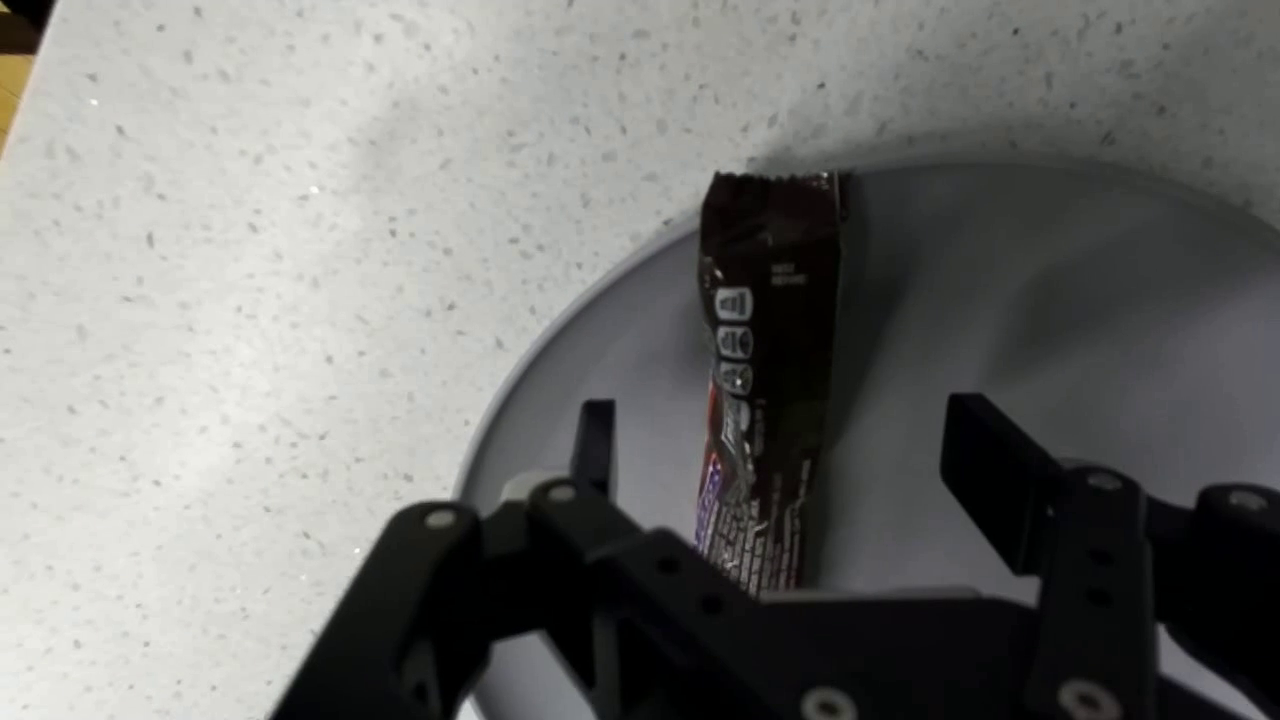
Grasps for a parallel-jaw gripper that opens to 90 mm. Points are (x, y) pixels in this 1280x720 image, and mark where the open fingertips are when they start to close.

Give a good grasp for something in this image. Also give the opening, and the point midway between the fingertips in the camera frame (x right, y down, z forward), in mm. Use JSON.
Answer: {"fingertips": [[676, 363], [861, 372]], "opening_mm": 47, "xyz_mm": [31, 4, 185]}

